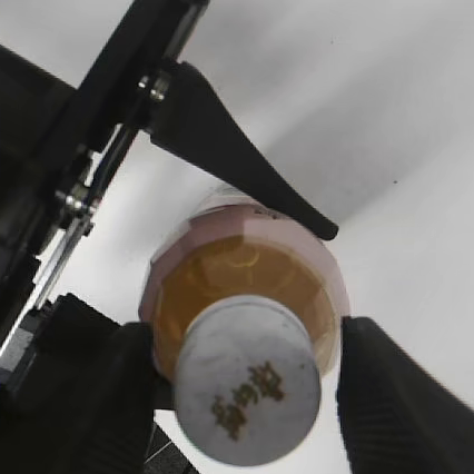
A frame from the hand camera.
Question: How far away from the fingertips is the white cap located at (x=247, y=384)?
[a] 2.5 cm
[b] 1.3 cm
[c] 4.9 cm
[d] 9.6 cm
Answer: a

